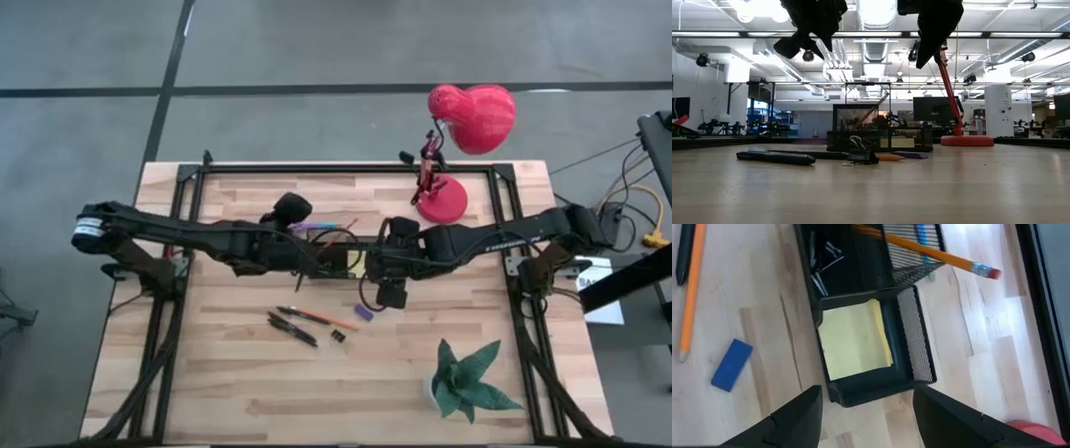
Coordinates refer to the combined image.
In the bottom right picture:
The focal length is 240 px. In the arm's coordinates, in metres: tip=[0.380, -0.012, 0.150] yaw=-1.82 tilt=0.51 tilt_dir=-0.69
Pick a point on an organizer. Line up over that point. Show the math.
Organizer: at (867, 313)
Going straight down, the gripper lands at: (825, 387)
Gap right in the picture ≈ 0.045 m
Gap up in the picture ≈ 0.085 m
Picture right, in the arm's axes = (cos(yaw), sin(yaw)) = (cos(-1.82), sin(-1.82)) = (-0.247, -0.969)
Picture up, in the arm's axes = (-sin(yaw), cos(yaw)) = (0.969, -0.247)
Move = gap right · picture right + gap up · picture up = 0.045 · (-0.247, -0.969) + 0.085 · (0.969, -0.247) = (0.071, -0.065) m
Goal = tip + move = (0.380, -0.012) + (0.071, -0.065) = (0.451, -0.077) m
Length of the move = √(0.071² + (-0.065)²) = 0.096 m
Lined up to begin with (within 0.02 m)? 0.096 ≥ 0.02, so no
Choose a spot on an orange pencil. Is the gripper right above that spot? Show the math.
Orange pencil: at (941, 257)
Going straight down, the gripper lands at: (825, 387)
Gap right in the picture ≈ 0.068 m
Gap up in the picture ≈ 0.099 m
Picture right, in the arm's axes = (cos(yaw), sin(yaw)) = (cos(-1.82), sin(-1.82)) = (-0.247, -0.969)
Picture up, in the arm's axes = (-sin(yaw), cos(yaw)) = (0.969, -0.247)
Move = gap right · picture right + gap up · picture up = 0.068 · (-0.247, -0.969) + 0.099 · (0.969, -0.247) = (0.079, -0.090) m
Goal = tip + move = (0.380, -0.012) + (0.079, -0.090) = (0.459, -0.102) m
Length of the move = √(0.079² + (-0.090)²) = 0.120 m
Lined up (within 0.02 m)? 0.120 ≥ 0.02, so no
